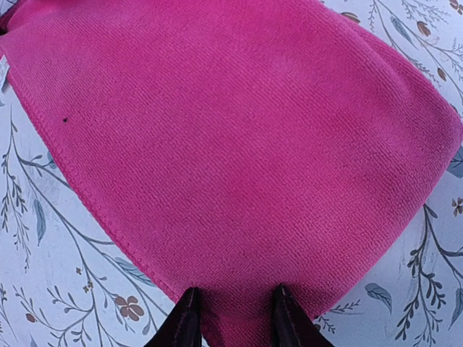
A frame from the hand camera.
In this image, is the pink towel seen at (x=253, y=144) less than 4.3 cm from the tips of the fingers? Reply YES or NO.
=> NO
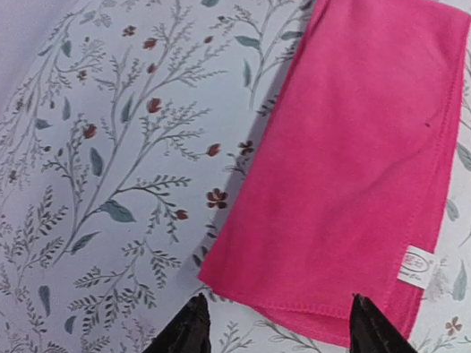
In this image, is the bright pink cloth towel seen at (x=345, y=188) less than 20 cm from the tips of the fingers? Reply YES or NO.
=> YES
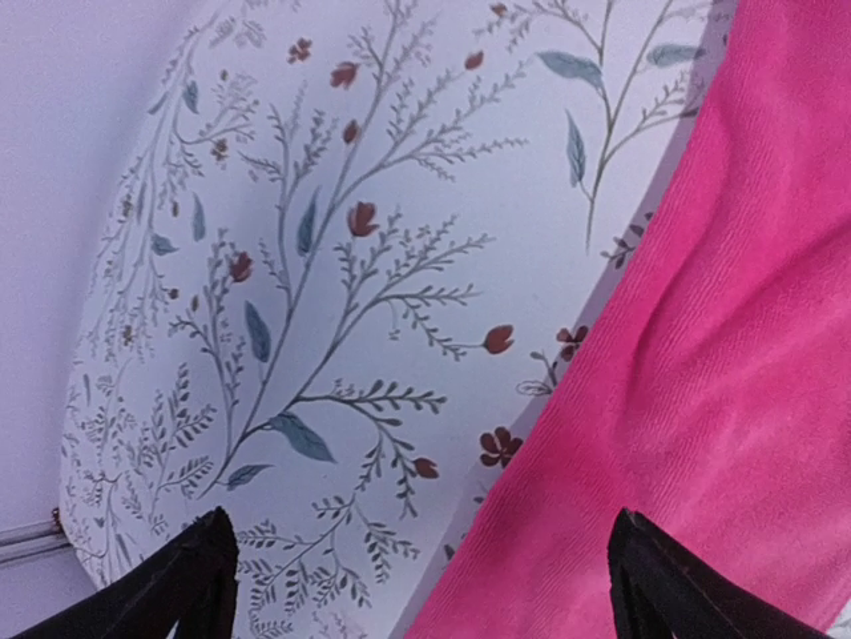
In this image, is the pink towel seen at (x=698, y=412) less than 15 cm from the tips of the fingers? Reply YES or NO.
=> YES
